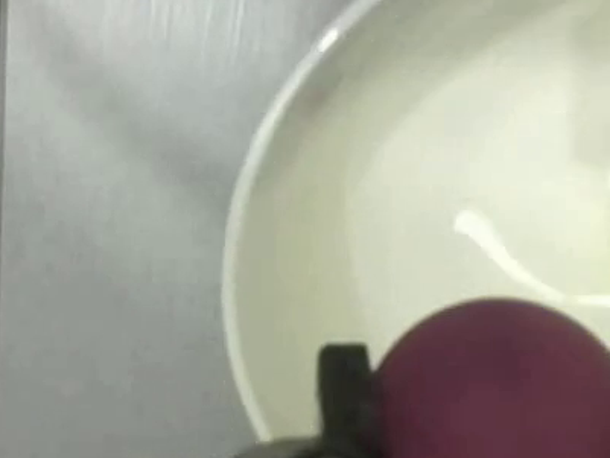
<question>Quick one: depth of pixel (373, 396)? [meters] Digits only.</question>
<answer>0.147</answer>
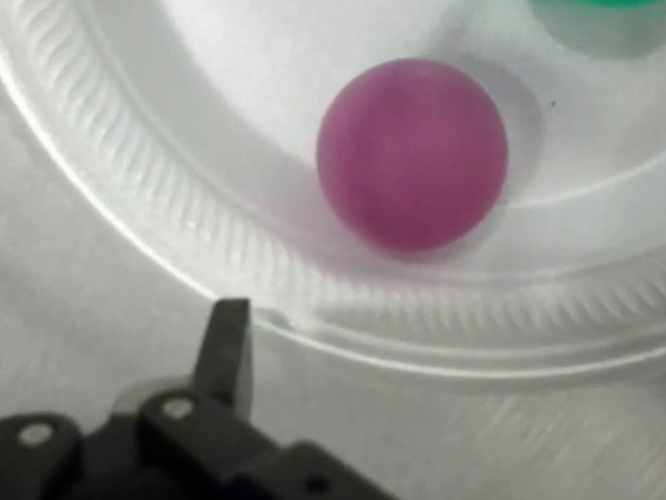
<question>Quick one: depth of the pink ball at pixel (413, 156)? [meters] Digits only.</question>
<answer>0.162</answer>
